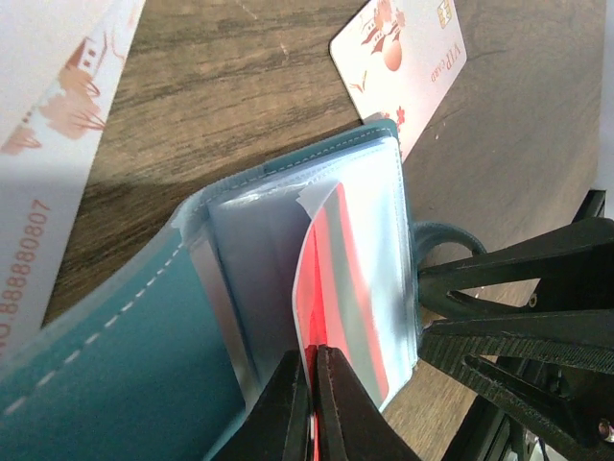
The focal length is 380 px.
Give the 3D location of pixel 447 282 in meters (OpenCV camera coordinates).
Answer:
(0.056, 0.020, 0.153)

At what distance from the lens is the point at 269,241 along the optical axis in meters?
0.089

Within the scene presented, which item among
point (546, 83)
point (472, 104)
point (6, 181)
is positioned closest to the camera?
point (6, 181)

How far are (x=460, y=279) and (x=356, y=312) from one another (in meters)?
0.056

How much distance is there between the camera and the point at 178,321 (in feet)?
0.257

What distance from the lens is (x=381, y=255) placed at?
0.128m

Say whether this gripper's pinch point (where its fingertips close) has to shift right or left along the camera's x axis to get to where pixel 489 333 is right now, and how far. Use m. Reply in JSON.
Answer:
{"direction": "right", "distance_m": 0.058}

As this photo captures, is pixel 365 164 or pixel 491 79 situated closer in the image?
pixel 365 164

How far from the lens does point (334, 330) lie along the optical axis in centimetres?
10.9

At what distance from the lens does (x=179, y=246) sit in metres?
0.079

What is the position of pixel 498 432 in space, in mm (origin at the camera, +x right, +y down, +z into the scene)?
(139, 147, 275)

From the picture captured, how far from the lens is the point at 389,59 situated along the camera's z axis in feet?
0.438

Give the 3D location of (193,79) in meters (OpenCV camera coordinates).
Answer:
(-0.026, -0.034, 0.083)

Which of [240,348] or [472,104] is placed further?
[472,104]

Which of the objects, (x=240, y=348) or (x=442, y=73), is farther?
(x=442, y=73)

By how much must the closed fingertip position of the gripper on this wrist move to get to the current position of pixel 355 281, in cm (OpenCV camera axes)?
(1.3, -2.0, 2.3)

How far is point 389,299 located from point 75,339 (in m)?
0.100

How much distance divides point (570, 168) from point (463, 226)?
0.256 meters

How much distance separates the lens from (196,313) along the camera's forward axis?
8.1cm

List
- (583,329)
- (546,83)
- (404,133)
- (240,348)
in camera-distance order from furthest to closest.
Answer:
(546,83) > (404,133) > (583,329) > (240,348)

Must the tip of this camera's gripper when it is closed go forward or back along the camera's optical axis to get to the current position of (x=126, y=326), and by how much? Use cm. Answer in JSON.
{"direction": "back", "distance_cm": 2.4}

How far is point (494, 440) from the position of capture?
0.270 meters

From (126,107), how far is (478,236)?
0.633 feet

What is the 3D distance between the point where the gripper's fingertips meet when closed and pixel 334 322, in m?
0.017

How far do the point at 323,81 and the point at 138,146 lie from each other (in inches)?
2.36

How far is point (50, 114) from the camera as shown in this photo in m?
0.064

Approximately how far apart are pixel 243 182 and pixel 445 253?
127 mm
